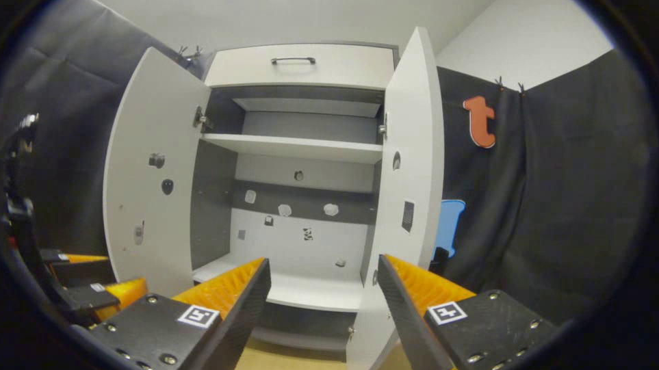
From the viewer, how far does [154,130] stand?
0.322 metres

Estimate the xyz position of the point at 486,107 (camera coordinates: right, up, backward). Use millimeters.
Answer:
(738, 388, -774)

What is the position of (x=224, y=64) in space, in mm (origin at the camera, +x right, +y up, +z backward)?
(-301, 388, -490)

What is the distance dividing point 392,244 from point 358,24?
1990mm

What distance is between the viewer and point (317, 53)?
48.2 centimetres

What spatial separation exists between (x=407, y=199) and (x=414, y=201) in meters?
0.028

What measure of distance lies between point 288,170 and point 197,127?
37.9cm

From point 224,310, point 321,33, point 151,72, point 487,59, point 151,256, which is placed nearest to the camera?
point 224,310

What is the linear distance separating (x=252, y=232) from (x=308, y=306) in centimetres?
39.8

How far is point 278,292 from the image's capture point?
56.6 cm

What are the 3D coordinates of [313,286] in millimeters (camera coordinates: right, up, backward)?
(-50, -376, -642)

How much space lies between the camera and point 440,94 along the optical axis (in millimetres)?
216

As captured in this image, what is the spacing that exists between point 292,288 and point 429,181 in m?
0.583

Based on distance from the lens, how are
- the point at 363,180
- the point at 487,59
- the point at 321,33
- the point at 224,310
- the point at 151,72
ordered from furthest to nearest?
the point at 321,33 > the point at 487,59 > the point at 363,180 > the point at 151,72 > the point at 224,310

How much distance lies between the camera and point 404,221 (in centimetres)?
29.3

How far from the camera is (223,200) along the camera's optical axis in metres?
0.694

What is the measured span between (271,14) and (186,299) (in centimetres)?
207.1

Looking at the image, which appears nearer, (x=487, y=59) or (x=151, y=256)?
(x=151, y=256)

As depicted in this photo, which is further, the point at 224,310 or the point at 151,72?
the point at 151,72

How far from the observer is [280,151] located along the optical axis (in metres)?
0.643

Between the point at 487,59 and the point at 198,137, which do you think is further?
the point at 487,59

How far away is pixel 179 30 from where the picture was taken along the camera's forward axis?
1.197 meters

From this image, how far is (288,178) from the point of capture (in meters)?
0.786
